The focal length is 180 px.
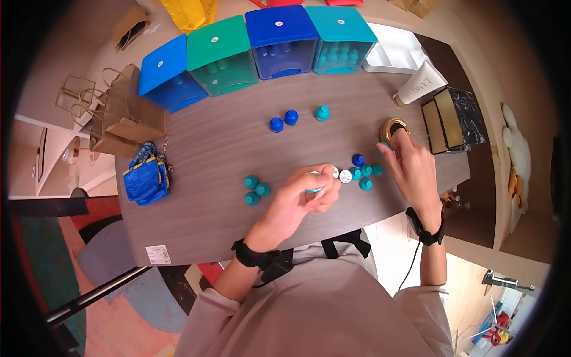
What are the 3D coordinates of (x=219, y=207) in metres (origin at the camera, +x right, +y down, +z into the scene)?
(-0.135, 0.060, 0.350)

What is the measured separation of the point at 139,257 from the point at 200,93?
45.9 centimetres

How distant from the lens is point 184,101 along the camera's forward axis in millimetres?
349

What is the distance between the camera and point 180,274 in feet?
2.048

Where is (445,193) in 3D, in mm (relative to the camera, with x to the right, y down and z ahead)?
(848, 82, 694)

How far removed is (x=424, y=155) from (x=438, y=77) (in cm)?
16.3

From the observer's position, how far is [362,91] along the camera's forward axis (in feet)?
1.184

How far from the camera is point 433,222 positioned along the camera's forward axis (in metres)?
0.229

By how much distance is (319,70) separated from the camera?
35.2 cm

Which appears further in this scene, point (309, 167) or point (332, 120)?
point (332, 120)

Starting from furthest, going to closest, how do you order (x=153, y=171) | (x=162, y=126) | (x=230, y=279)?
(x=162, y=126)
(x=153, y=171)
(x=230, y=279)

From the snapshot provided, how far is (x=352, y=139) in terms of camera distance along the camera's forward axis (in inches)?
14.00

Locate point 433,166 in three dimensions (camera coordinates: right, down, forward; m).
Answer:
(0.251, -0.020, 0.236)

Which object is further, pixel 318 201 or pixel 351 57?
pixel 351 57

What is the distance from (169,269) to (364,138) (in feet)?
2.761

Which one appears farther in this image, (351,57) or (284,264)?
(351,57)

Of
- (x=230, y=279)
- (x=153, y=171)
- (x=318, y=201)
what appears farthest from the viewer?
(x=153, y=171)

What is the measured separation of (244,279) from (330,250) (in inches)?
9.03

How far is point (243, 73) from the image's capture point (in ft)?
1.153

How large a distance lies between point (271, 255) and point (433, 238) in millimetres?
288

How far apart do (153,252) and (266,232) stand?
347mm

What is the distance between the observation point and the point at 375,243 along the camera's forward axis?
3.405 feet

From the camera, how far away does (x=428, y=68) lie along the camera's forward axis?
21.0 centimetres
